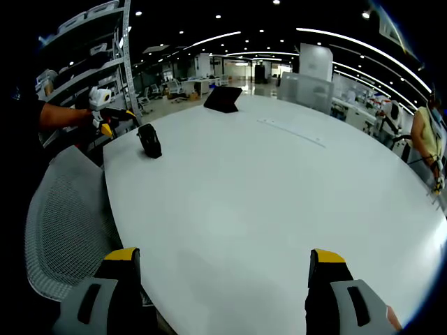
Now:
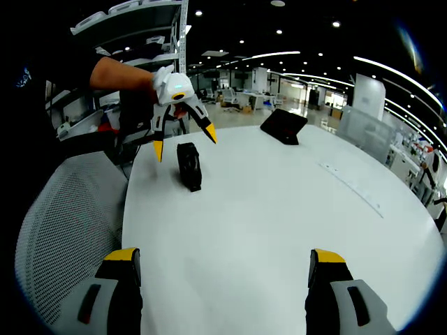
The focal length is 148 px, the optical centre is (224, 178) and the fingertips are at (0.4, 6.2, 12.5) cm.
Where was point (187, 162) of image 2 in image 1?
[148, 137]
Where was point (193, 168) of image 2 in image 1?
[153, 140]
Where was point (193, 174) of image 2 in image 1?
[154, 146]
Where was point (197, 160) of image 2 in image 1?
[155, 134]
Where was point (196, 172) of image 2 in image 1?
[156, 142]
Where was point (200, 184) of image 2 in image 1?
[160, 150]
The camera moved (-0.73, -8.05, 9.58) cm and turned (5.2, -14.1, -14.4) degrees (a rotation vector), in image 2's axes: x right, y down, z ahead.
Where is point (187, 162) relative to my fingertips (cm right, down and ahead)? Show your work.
Same point in image 1: (148, 137)
Lens distortion: too large to triangulate
Estimated depth: about 30.5 cm
Right of the camera: about -7.9 cm
Down from the camera: about -3.2 cm
From the fingertips = (right, down, depth) - fingertips = (-7.9, -3.2, 30.5) - (0.4, 6.2, 12.5) = (-8.3, -9.4, 18.0) cm
Would the fingertips close on that exact spot? no
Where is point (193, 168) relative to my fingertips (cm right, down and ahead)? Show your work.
Same point in image 1: (153, 140)
Lens distortion: too large to triangulate
Estimated depth: about 30.8 cm
Right of the camera: about -6.6 cm
Down from the camera: about -2.0 cm
From the fingertips = (right, down, depth) - fingertips = (-6.6, -2.0, 30.8) - (0.4, 6.2, 12.5) = (-7.0, -8.2, 18.3) cm
Would the fingertips close on that exact spot? no
